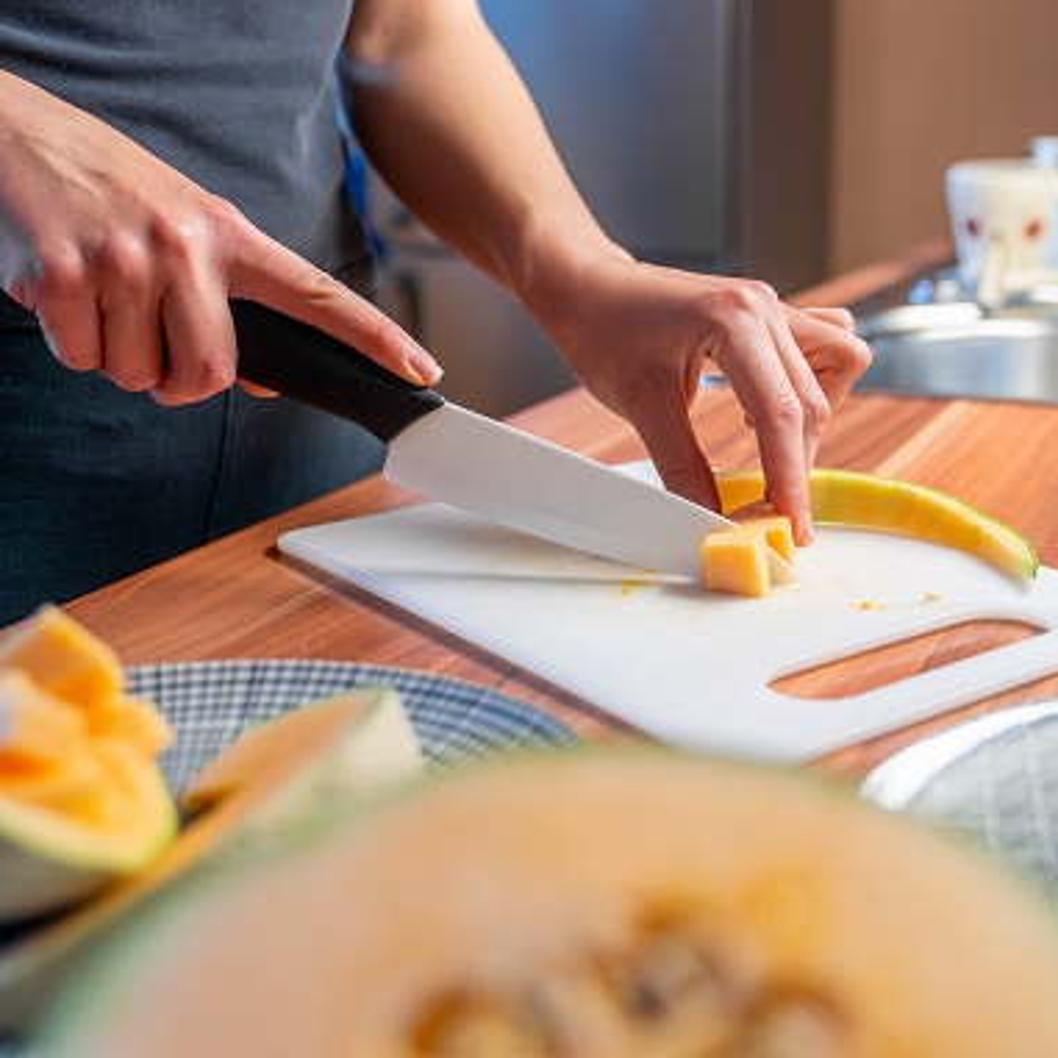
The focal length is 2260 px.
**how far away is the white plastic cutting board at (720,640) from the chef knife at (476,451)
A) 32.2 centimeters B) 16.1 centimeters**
B) 16.1 centimeters

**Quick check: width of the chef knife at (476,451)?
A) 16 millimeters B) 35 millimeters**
B) 35 millimeters

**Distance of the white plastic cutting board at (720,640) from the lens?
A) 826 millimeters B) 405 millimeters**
A) 826 millimeters

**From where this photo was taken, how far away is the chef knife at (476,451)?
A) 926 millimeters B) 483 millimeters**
A) 926 millimeters

